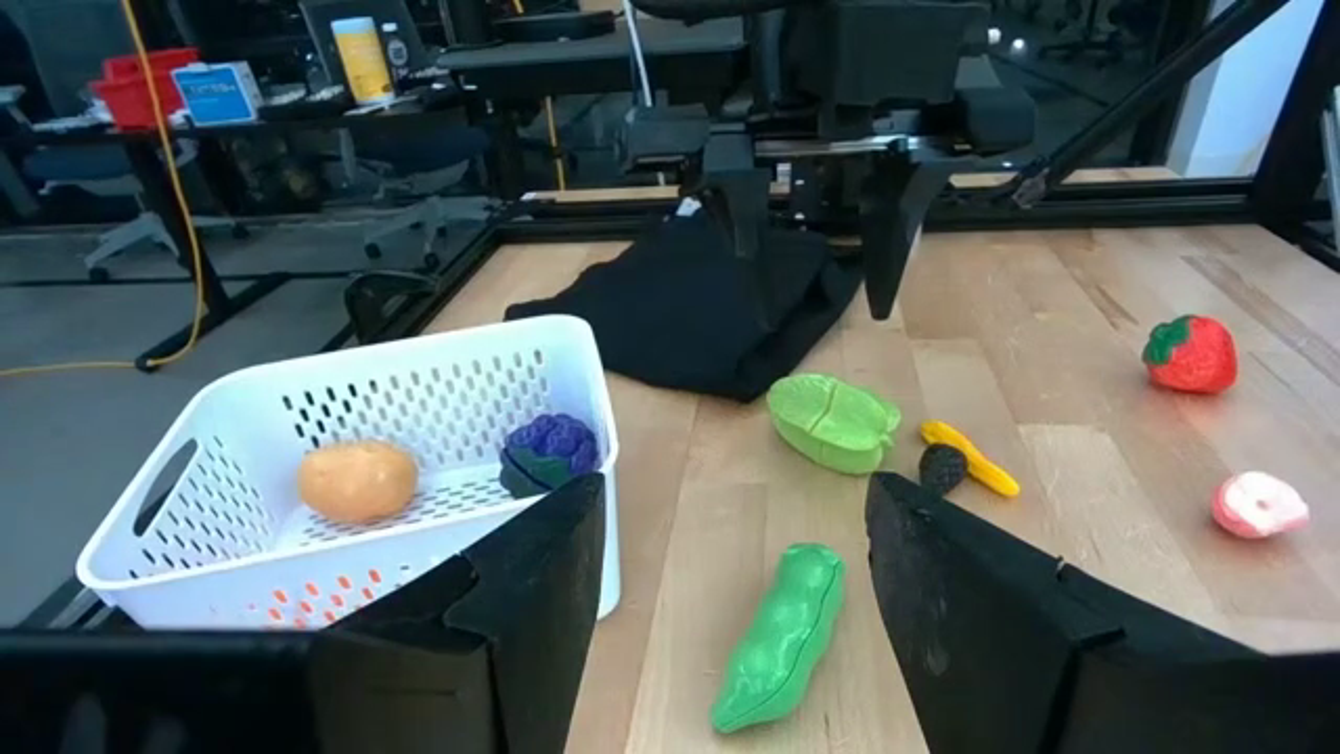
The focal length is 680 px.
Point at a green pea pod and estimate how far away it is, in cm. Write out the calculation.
Pixel: (779, 650)
Endpoints: (750, 628), (817, 660)
Size in the image = √((817 - 750)² + (660 - 628)²) = 74 px
Real size ≈ 2.7 cm
Depth = focal length · real size / size in the image = 680 · 2.7 / 74 = 24.8 cm
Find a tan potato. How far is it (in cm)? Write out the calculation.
Pixel: (356, 474)
Endpoints: (298, 481), (415, 481)
Size in the image = 415 - 298 = 117 px
Real size ≈ 5.8 cm
Depth = focal length · real size / size in the image = 680 · 5.8 / 117 = 33.7 cm
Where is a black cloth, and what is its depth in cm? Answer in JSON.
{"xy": [666, 302], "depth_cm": 51.9}
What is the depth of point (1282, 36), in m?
2.588
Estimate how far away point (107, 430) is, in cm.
202.9
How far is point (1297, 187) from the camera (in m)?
0.567
